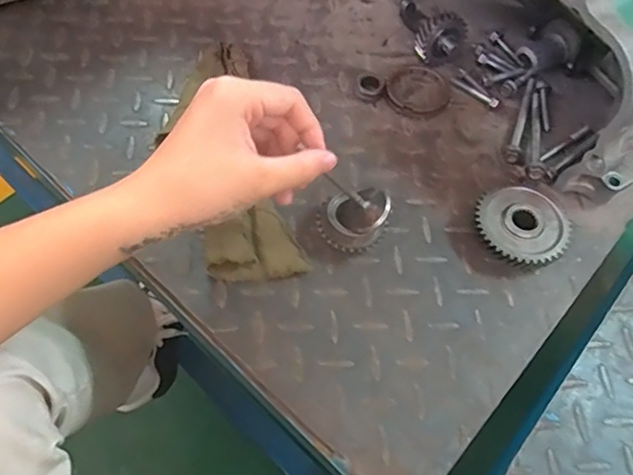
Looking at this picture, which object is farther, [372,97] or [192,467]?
[192,467]

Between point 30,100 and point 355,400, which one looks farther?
point 30,100

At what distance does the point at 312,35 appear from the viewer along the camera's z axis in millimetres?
548

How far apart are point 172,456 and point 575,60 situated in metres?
0.901

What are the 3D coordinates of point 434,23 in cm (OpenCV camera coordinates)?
(11.0, -19.9, 49.9)

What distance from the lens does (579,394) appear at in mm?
378

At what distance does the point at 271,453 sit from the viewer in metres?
0.995

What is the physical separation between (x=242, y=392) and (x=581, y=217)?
731 mm

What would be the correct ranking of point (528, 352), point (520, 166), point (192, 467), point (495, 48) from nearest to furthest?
point (528, 352) → point (520, 166) → point (495, 48) → point (192, 467)

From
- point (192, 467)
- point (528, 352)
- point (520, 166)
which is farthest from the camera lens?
point (192, 467)

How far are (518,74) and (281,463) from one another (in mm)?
786

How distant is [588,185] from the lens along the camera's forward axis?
1.492ft

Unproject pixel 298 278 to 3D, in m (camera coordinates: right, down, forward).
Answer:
(-0.014, 0.031, 0.412)

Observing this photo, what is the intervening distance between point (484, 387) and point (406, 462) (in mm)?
78

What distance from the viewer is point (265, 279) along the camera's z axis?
0.411 m

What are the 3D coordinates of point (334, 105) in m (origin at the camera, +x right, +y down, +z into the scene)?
(0.017, -0.124, 0.501)

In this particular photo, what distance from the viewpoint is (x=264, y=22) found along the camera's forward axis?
55.8 centimetres

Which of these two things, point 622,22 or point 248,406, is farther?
point 248,406

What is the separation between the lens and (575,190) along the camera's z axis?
0.461 m

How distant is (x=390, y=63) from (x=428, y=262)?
21.9 cm

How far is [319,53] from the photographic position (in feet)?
1.756

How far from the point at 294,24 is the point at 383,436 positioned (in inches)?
16.14

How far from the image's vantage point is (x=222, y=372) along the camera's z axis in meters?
1.005
